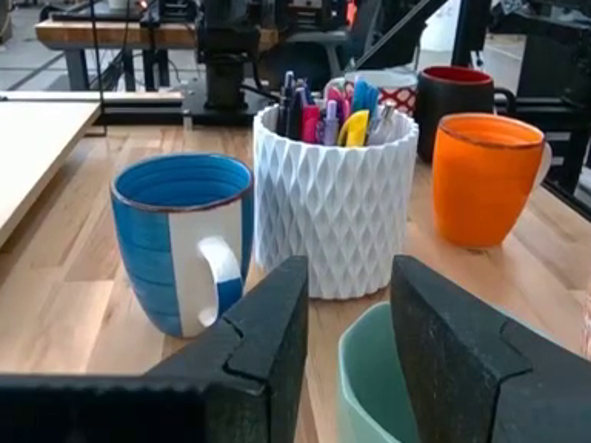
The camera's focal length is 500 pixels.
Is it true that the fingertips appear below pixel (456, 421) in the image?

No.

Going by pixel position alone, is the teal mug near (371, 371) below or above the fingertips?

The teal mug near (371, 371) appears below the fingertips in the picture.

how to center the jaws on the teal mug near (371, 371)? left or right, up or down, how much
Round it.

Right by 1 centimeter and down by 8 centimeters.

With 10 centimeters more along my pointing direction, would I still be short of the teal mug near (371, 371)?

No.

